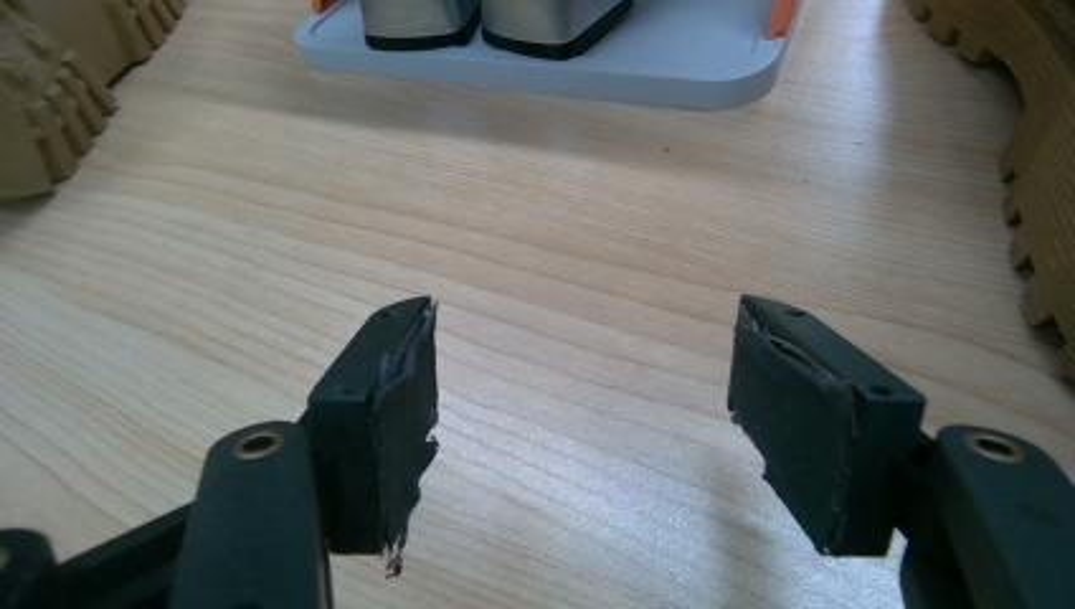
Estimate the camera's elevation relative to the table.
13.1 centimetres.
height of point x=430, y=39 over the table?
1.6 centimetres.
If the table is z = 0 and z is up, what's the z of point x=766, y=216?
0.0 centimetres.
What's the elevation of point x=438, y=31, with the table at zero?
1.9 centimetres.
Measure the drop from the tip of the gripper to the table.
3.7 centimetres.
